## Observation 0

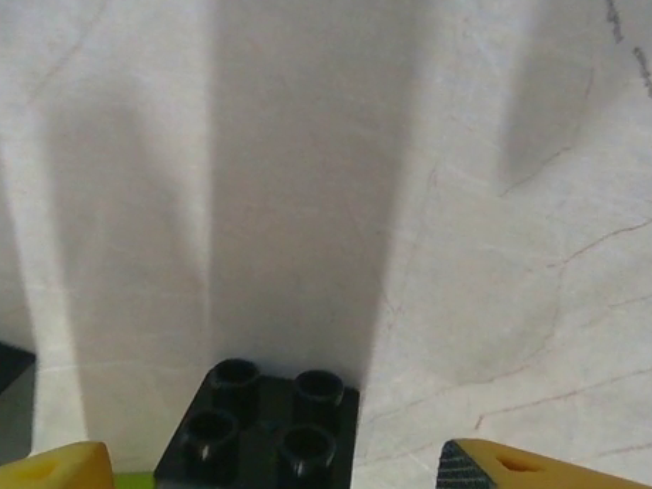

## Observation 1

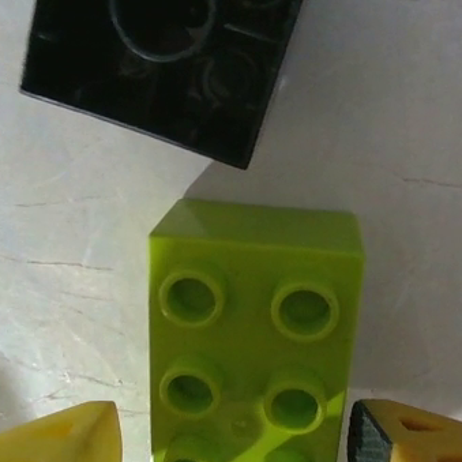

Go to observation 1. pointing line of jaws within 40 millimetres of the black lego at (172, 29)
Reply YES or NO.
NO
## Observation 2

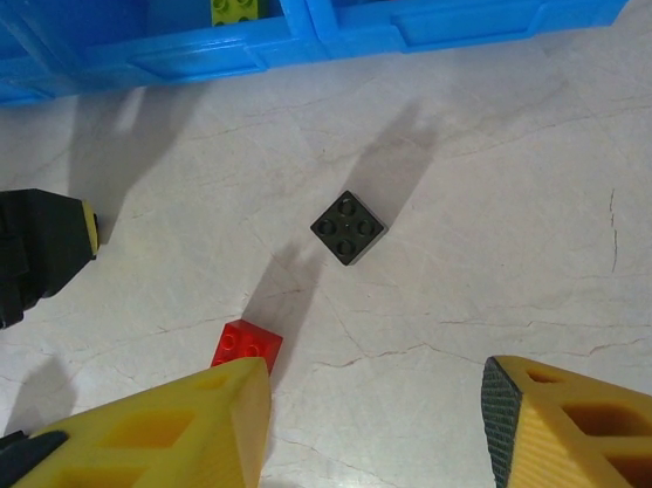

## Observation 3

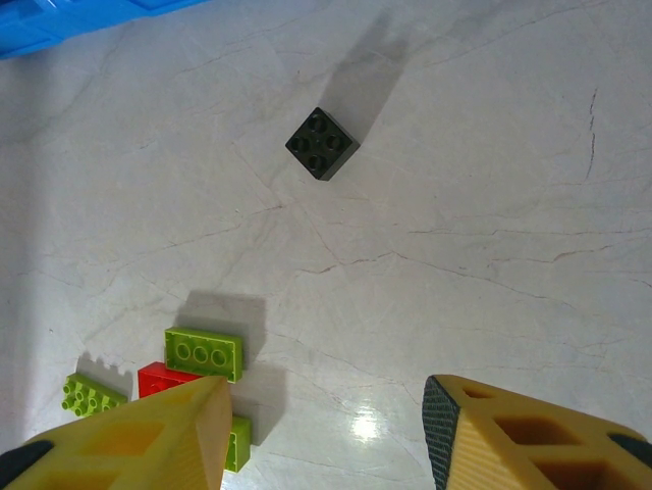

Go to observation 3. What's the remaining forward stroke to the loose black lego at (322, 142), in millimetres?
176 millimetres
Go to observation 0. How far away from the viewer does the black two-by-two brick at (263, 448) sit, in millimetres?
94 millimetres
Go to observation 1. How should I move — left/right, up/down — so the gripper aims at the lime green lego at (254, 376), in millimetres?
3 millimetres to the right; 16 millimetres up
